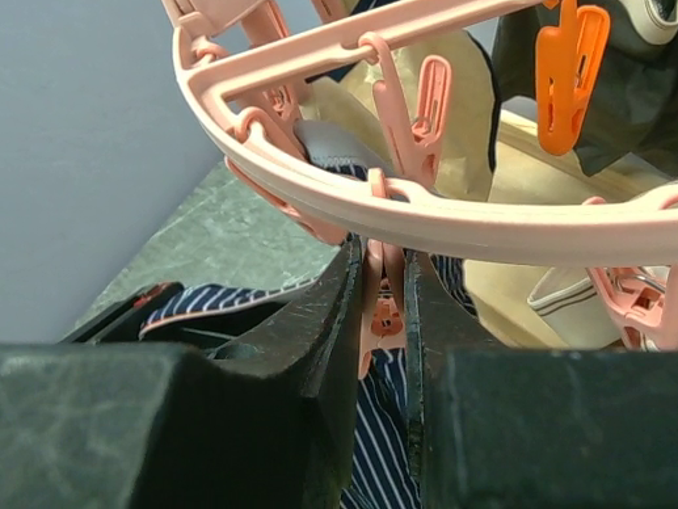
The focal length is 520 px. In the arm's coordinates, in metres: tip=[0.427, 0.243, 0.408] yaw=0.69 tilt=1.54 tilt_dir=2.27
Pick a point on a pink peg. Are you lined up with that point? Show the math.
Pink peg: at (391, 287)
Where the gripper would land if lowered straight down: (385, 257)
Error right in the picture ≈ 0.002 m
Error up in the picture ≈ -0.011 m
Picture right, in the arm's axes = (cos(yaw), sin(yaw)) = (cos(0.69), sin(0.69)) = (0.771, 0.637)
Picture up, in the arm's axes = (-sin(yaw), cos(yaw)) = (-0.637, 0.771)
Move = error right × picture right + error up × picture up = 0.002 × (0.771, 0.637) + (-0.011) × (-0.637, 0.771) = (0.009, -0.007) m
Goal = tip + move = (0.427, 0.243) + (0.009, -0.007) = (0.436, 0.236) m
Distance to move = √(0.009² + (-0.007)²) = 0.011 m
Lined up (within 0.02 m)? 0.011 < 0.02, so yes
